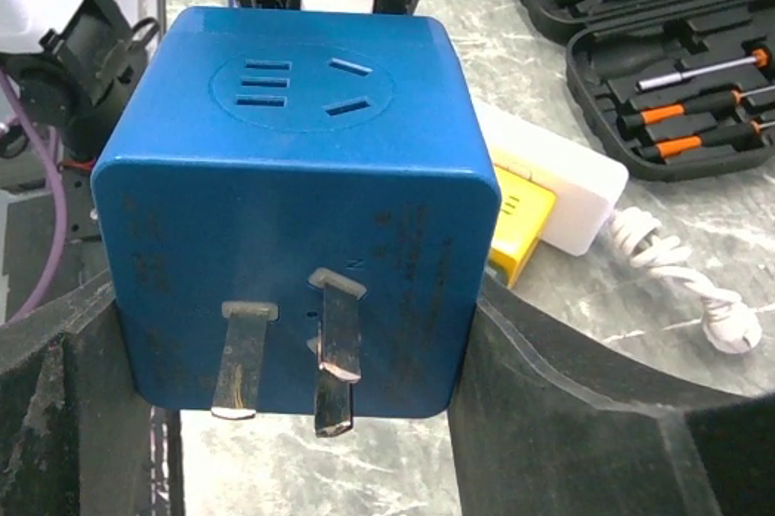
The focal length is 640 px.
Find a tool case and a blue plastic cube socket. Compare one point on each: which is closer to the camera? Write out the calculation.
Tool case: at (686, 19), depth ≈ 53.0 cm
Blue plastic cube socket: at (295, 160), depth ≈ 9.1 cm
Comparison: 9.1 < 53.0
Answer: blue plastic cube socket
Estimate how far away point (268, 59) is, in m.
0.116
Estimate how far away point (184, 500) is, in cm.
40.3
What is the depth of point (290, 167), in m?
0.091
